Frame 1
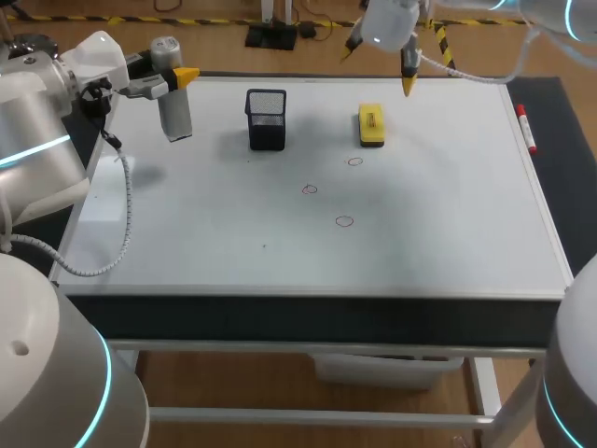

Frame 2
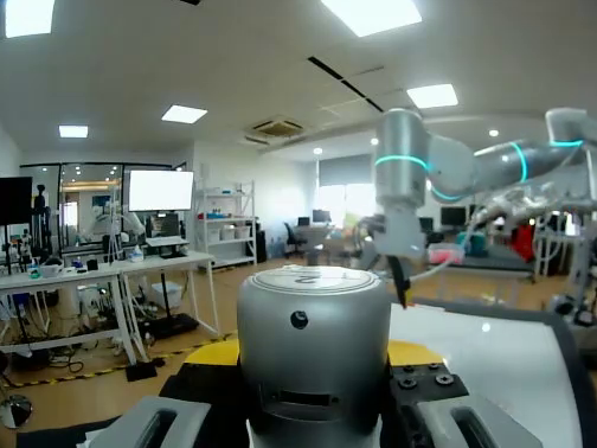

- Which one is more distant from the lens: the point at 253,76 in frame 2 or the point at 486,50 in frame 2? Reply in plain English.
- Of the two, the point at 253,76 in frame 2 and the point at 486,50 in frame 2, the farther is the point at 253,76 in frame 2.
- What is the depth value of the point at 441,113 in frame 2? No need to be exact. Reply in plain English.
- The scene depth at the point at 441,113 in frame 2 is 314 centimetres.
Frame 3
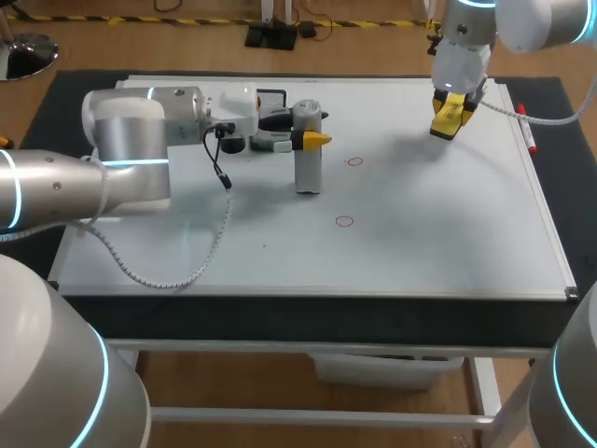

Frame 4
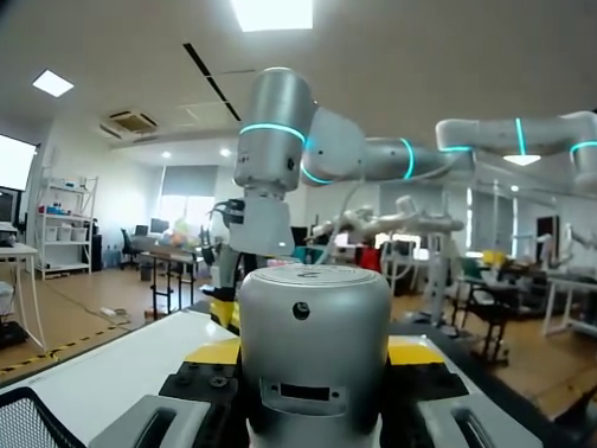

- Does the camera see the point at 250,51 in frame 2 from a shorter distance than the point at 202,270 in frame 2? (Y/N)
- Y
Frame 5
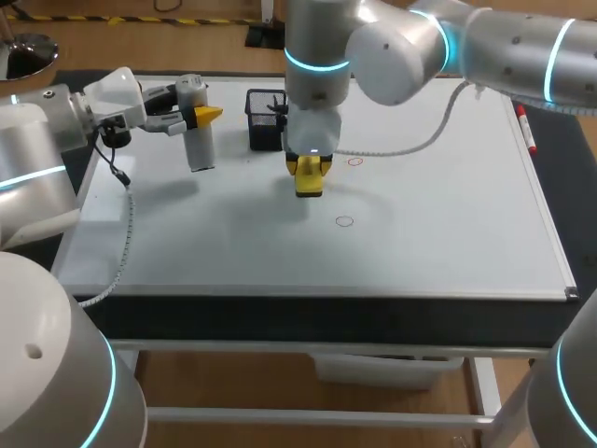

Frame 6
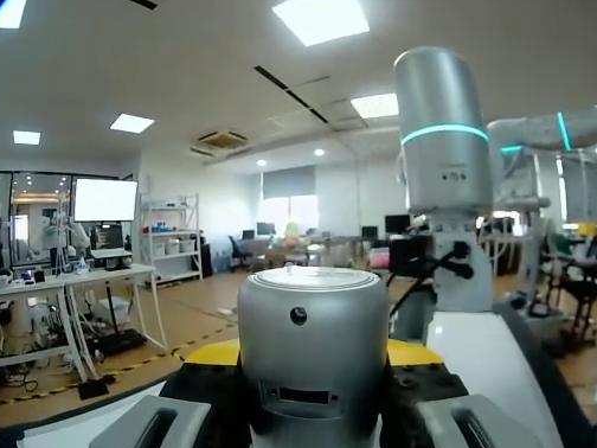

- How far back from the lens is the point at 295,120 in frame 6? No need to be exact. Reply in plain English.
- The point at 295,120 in frame 6 lies at roughly 363 centimetres from the camera.
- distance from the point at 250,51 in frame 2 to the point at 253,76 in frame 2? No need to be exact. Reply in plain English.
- The segment joining the point at 250,51 in frame 2 and the point at 253,76 in frame 2 has a length of 50 centimetres.
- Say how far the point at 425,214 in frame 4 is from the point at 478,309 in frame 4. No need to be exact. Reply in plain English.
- Between the point at 425,214 in frame 4 and the point at 478,309 in frame 4, the distance is 119 centimetres.
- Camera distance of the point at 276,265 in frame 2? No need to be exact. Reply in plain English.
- The distance from the camera to the point at 276,265 in frame 2 comes out to 518 centimetres.
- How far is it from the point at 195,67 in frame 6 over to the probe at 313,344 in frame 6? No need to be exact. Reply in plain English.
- Measured point to point, the point at 195,67 in frame 6 and the probe at 313,344 in frame 6 are 277 centimetres apart.
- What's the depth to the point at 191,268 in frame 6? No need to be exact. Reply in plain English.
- The point at 191,268 in frame 6 is at a depth of 496 centimetres.
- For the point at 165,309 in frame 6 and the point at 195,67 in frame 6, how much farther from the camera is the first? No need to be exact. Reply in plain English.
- Along the viewing axis, the point at 165,309 in frame 6 lies beyond the point at 195,67 in frame 6 by 80 centimetres.
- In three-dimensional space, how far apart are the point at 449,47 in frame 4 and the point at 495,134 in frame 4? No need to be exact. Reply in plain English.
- The distance from the point at 449,47 in frame 4 to the point at 495,134 in frame 4 is 181 centimetres.
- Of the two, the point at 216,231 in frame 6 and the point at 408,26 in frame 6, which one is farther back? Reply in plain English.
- Depth comparison of the point at 216,231 in frame 6 and the point at 408,26 in frame 6: the farther is the point at 216,231 in frame 6.
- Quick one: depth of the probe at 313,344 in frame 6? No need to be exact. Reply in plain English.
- The depth of the probe at 313,344 in frame 6 is 7 centimetres.
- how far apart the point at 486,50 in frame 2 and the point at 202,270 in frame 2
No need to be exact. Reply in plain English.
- As the crow flies, the point at 486,50 in frame 2 to the point at 202,270 in frame 2 is 539 centimetres.
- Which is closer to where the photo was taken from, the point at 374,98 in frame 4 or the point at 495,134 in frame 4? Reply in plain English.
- Between the point at 495,134 in frame 4 and the point at 374,98 in frame 4, the nearer to the camera turns out to be the point at 495,134 in frame 4.
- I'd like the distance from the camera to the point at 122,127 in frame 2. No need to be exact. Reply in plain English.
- The distance from the camera to the point at 122,127 in frame 2 is 328 centimetres.
